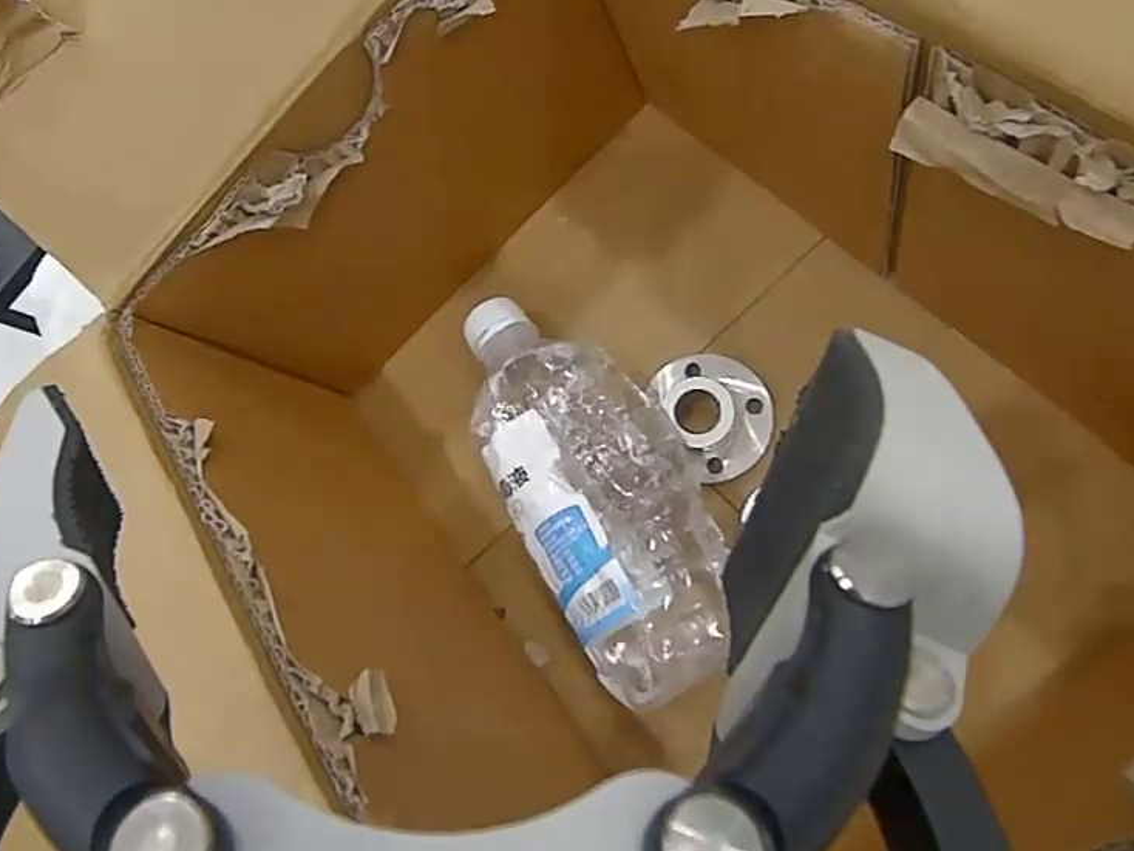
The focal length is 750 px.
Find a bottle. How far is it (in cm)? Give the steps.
Location: (589, 464)
Edges: (496, 298), (704, 677)
Size in the image = sqrt((704 - 496)^2 + (677 - 298)^2) = 432 px
Real size ≈ 17.4 cm
Depth = focal length * real size / size in the image = 750 * 17.4 / 432 = 30.2 cm
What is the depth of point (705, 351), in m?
0.34
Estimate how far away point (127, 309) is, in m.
0.28
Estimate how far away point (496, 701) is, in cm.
28.8
